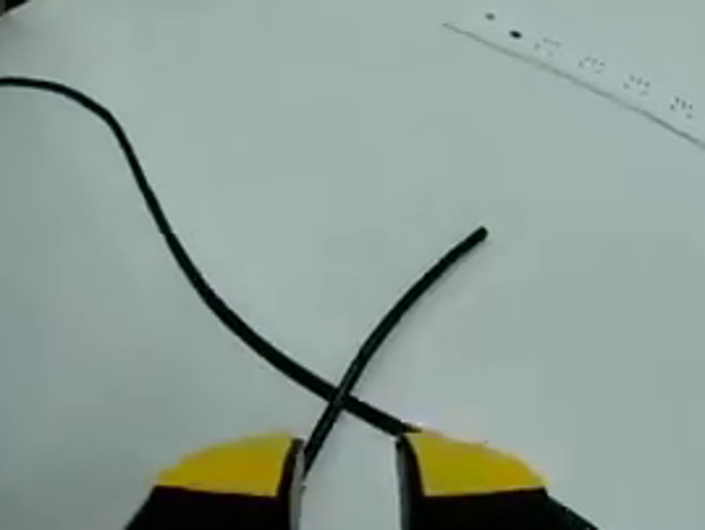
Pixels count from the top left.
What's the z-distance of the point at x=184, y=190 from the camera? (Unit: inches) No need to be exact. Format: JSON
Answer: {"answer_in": 13}
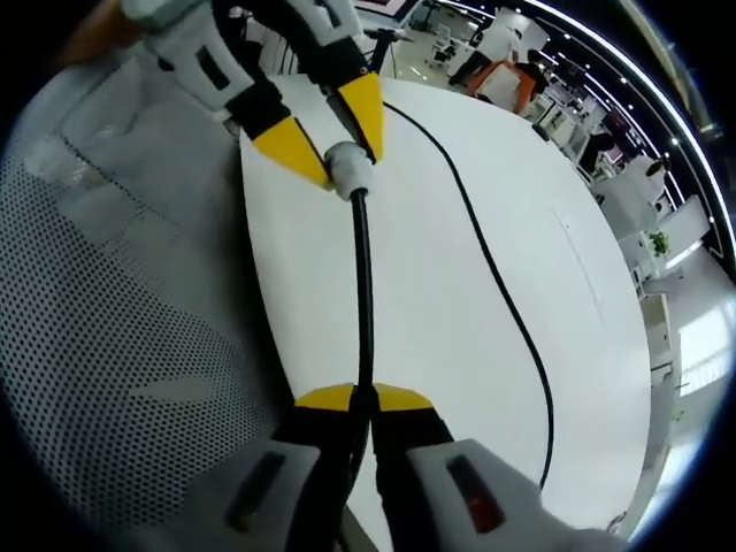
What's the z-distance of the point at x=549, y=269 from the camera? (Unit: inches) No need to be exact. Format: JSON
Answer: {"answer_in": 12}
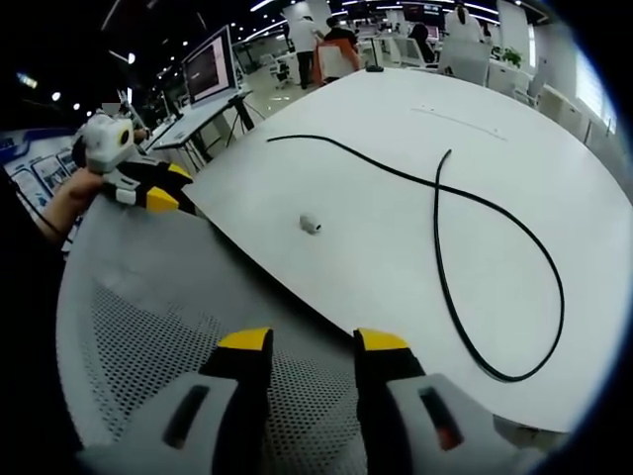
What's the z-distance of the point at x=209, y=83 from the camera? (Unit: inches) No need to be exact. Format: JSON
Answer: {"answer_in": 19}
